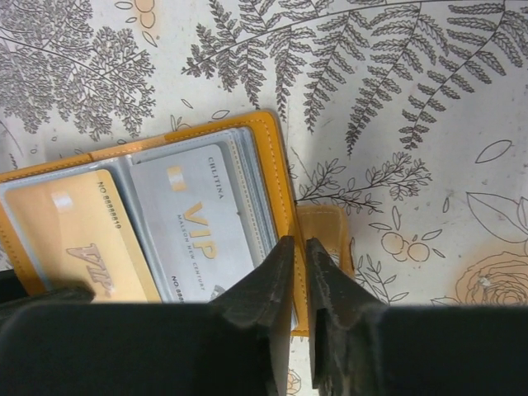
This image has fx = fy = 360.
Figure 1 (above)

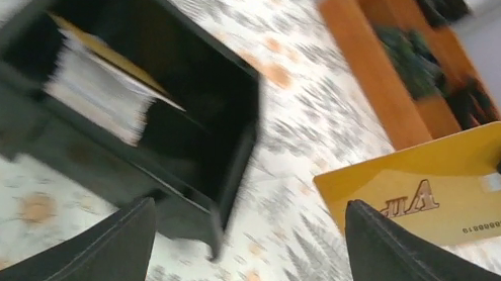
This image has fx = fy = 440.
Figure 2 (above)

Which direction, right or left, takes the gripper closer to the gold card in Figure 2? Right
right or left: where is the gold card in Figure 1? Left
